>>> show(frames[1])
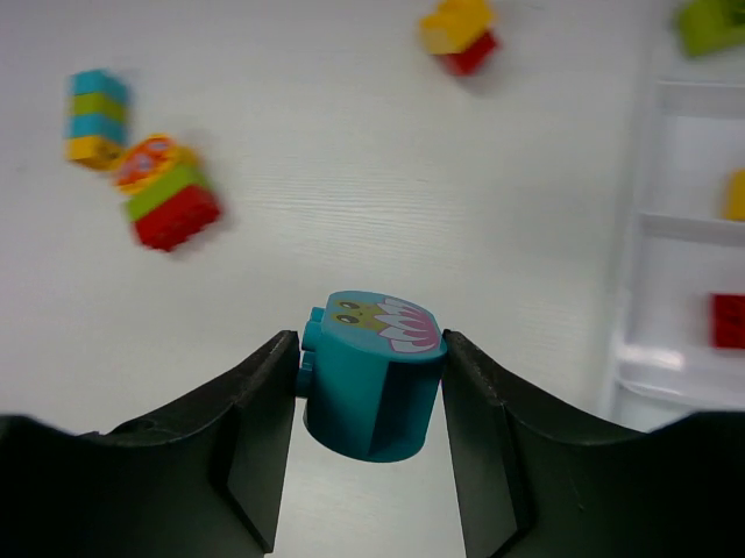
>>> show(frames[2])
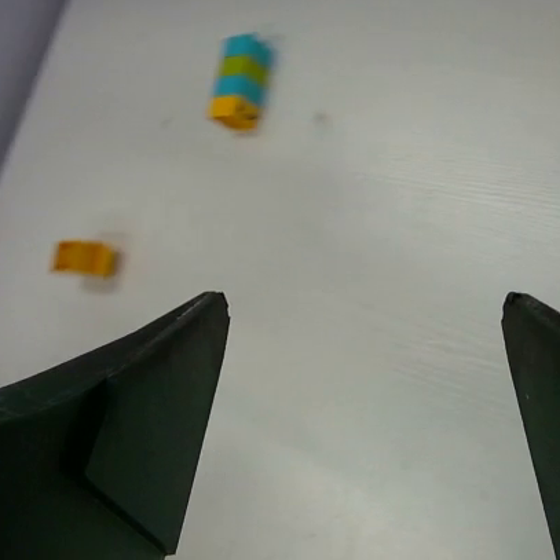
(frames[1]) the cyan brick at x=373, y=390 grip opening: 39 mm.
